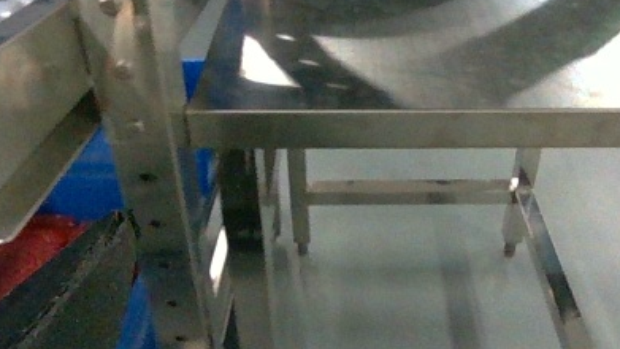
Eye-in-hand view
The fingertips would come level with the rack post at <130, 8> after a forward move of 294 mm.
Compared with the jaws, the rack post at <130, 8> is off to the left.
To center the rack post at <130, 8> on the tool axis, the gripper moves 139 mm to the left and 89 mm down.
